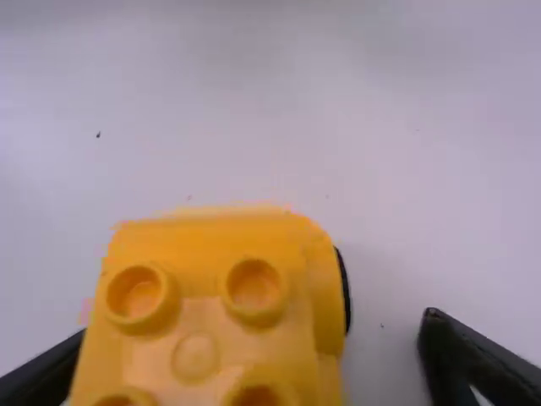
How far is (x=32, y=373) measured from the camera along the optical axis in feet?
0.20

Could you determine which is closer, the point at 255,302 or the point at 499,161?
the point at 255,302

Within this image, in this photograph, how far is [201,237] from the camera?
7.2cm

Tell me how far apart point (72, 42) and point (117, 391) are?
0.22 metres

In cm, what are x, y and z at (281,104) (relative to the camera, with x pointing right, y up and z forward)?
(0.5, 5.1, 16.6)

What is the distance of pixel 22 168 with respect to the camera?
0.471 feet

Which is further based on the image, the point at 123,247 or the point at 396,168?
the point at 396,168

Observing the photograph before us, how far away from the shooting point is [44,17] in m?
0.23

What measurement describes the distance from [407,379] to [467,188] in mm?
80

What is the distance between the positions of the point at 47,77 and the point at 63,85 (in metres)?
0.01

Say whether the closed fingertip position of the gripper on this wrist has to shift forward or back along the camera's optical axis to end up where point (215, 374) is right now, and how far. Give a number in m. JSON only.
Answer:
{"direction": "back", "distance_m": 0.038}

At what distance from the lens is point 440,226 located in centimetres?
12.3

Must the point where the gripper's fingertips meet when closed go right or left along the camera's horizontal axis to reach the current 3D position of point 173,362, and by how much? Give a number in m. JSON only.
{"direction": "left", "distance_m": 0.018}

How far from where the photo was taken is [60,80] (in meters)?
0.18

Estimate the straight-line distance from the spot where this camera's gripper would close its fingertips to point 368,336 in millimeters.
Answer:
30

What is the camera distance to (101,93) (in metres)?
0.17

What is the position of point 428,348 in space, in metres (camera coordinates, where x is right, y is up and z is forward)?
(0.043, -0.039, 0.089)

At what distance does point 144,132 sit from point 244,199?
63 mm

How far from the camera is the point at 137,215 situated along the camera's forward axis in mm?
128

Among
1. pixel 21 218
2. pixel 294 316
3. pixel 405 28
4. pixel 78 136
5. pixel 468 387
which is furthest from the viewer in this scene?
pixel 405 28

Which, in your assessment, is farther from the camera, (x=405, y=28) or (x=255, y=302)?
(x=405, y=28)

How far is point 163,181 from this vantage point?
138mm

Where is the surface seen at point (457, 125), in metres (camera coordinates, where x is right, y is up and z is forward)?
(0.087, 0.038, 0.154)

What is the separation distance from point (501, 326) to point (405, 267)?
0.106 ft

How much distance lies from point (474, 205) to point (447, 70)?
93 millimetres

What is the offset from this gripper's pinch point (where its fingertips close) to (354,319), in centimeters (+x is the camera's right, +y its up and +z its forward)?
(2.5, 0.0, 0.9)

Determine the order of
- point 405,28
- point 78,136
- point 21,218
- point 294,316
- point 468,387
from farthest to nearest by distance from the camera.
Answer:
point 405,28 > point 78,136 > point 21,218 > point 468,387 > point 294,316
